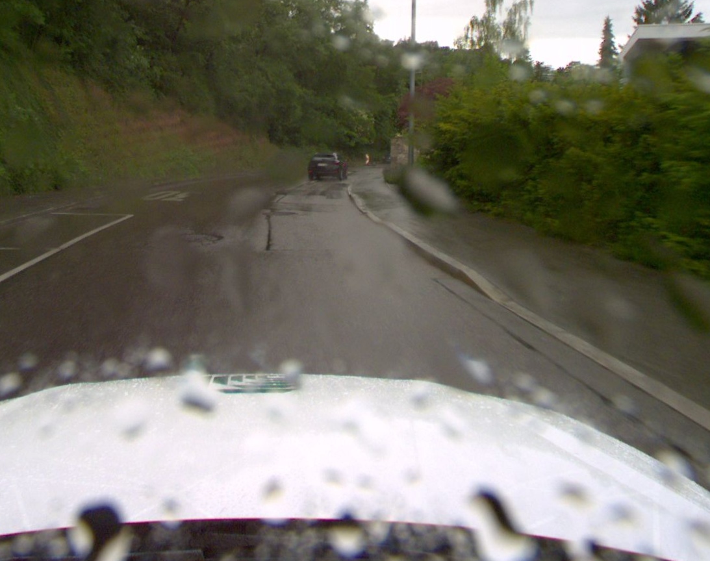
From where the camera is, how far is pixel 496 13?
45.3 meters

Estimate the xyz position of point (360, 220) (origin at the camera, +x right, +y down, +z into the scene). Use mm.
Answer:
(21, -1153, 12582)

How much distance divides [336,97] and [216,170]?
31.8m

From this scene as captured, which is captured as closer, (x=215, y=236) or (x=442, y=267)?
(x=442, y=267)

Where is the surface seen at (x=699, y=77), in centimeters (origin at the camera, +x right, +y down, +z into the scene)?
(342, -207, 688)

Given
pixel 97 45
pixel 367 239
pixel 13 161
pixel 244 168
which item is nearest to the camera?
pixel 367 239

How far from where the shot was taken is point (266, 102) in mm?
47372

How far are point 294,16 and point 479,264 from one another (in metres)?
58.0

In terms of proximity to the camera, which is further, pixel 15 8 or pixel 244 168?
pixel 244 168

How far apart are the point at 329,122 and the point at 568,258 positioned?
5615 centimetres

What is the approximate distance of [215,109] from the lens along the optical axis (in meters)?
39.9

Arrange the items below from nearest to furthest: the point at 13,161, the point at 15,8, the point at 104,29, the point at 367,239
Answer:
the point at 367,239 → the point at 13,161 → the point at 15,8 → the point at 104,29

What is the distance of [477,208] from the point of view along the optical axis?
12.8 m

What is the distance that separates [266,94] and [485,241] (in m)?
41.1

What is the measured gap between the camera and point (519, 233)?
392 inches

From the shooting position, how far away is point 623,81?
8822 mm

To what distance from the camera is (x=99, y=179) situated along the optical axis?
20.6m

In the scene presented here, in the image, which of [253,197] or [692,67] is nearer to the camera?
[692,67]

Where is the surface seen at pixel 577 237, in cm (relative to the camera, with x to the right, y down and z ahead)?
(289, -64, 932)

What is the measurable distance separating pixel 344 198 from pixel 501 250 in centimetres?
1086

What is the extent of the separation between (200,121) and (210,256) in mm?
28738

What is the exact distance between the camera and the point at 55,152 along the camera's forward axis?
1802cm

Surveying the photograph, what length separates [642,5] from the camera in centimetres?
6295
